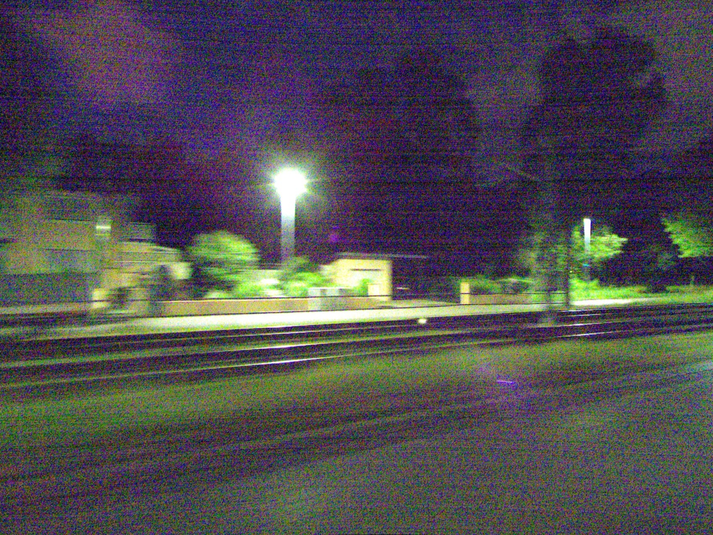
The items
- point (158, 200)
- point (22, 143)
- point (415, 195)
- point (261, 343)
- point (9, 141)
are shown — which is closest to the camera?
point (261, 343)

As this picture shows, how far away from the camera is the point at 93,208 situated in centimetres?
2477

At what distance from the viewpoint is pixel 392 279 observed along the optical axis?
31.1 meters

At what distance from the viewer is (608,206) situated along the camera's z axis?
21.4 m

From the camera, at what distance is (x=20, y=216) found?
23.5 metres

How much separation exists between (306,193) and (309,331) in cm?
3502

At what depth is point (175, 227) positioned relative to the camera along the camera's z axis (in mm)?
47841

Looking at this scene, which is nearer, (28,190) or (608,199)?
(28,190)

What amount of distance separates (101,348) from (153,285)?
10.7 meters

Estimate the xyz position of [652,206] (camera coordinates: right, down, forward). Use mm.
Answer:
(26715, -5328, 37924)

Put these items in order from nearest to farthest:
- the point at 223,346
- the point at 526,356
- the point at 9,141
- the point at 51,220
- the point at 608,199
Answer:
the point at 526,356 → the point at 223,346 → the point at 9,141 → the point at 608,199 → the point at 51,220

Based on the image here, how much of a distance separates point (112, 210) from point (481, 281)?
21.9 m

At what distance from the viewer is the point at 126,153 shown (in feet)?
91.4

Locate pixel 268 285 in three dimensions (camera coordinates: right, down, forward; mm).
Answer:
(-4221, 839, 21583)

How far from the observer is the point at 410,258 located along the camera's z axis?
107 feet

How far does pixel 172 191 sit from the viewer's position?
4597 cm

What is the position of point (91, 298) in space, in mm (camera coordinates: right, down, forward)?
(-7193, 815, 12443)

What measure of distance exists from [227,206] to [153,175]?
1075 centimetres

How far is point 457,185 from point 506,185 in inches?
233

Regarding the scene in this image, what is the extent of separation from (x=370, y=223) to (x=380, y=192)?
17.0 feet

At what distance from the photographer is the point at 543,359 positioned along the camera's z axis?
6441 mm

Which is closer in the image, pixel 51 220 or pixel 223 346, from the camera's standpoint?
pixel 223 346

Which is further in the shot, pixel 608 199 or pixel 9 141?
pixel 608 199
